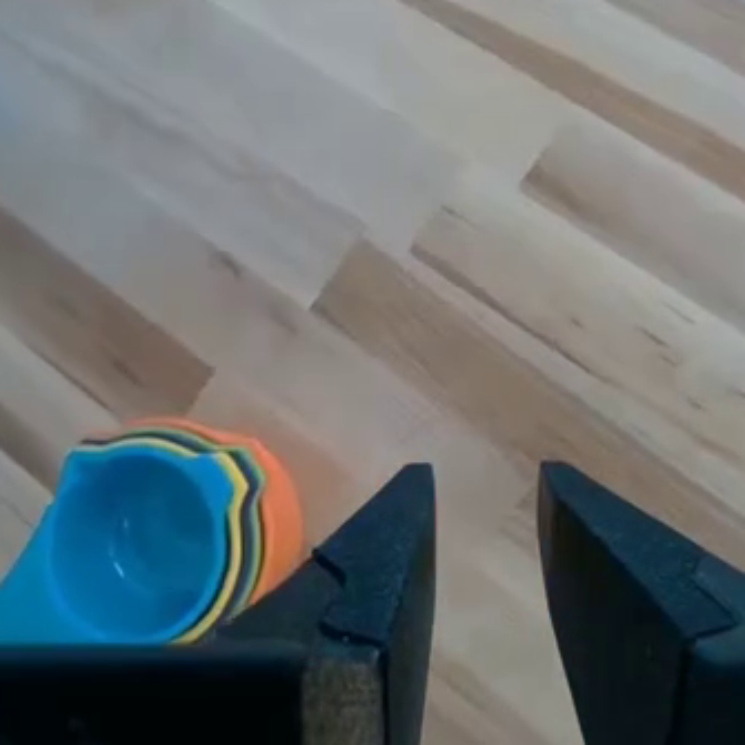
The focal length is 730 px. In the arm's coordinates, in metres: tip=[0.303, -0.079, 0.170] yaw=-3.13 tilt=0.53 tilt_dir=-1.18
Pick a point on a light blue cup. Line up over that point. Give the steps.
Light blue cup: at (116, 570)
Spot straight below the gripper: (552, 480)
Error right in the image ≈ -0.149 m
Error up in the image ≈ -0.033 m
Image right, in the arm's axes = (cos(yaw), sin(yaw)) = (cos(-3.13), sin(-3.13)) = (-1.000, -0.012)
Image up, in the arm's axes = (-sin(yaw), cos(yaw)) = (0.012, -1.000)
Move = error right × image right + error up × image up = -0.149 × (-1.000, -0.012) + (-0.033) × (0.012, -1.000) = (0.149, 0.035) m
Goal = tip + move = (0.303, -0.079) + (0.149, 0.035) = (0.452, -0.044) m
Length of the move = √(0.149² + 0.035²) = 0.153 m
Lined up to begin with (within 0.02 m)? 0.153 ≥ 0.02, so no
